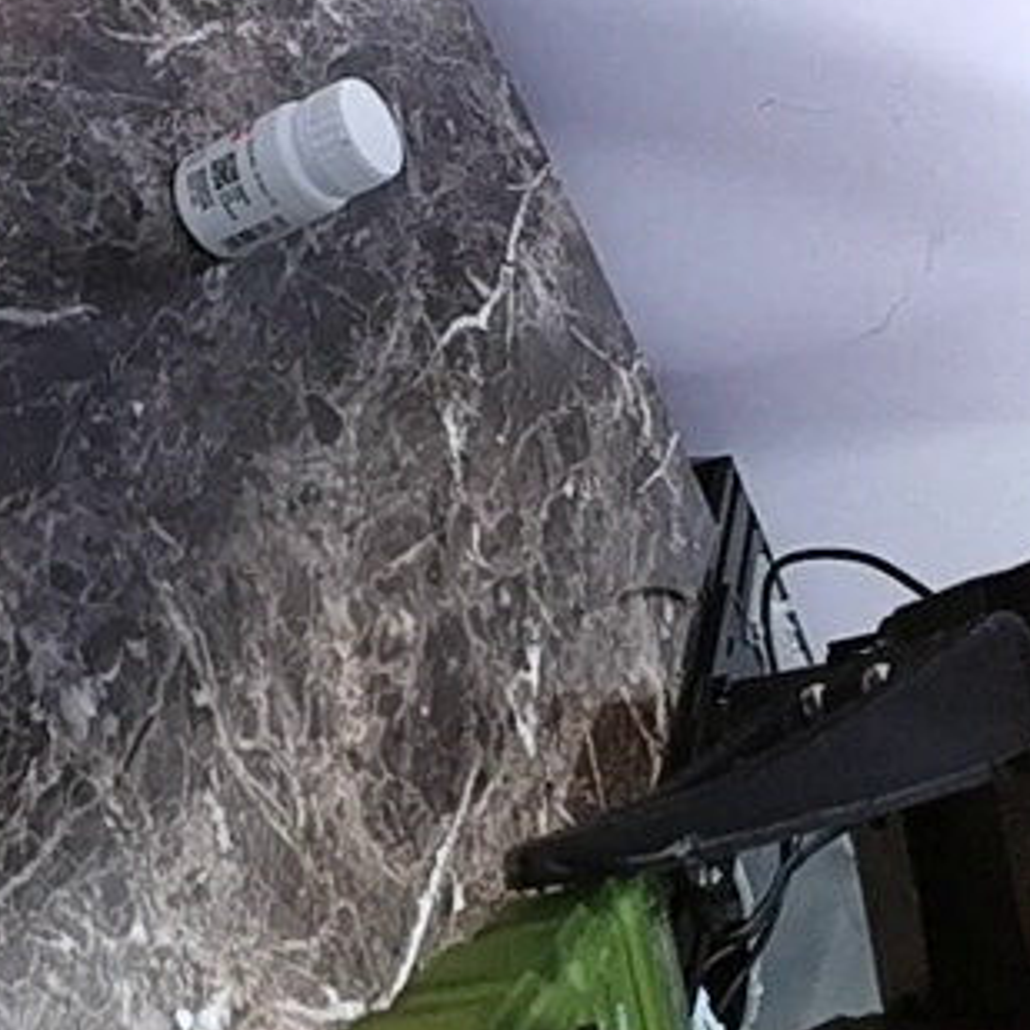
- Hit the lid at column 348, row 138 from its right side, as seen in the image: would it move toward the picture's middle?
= no
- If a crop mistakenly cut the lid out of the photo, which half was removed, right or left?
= left
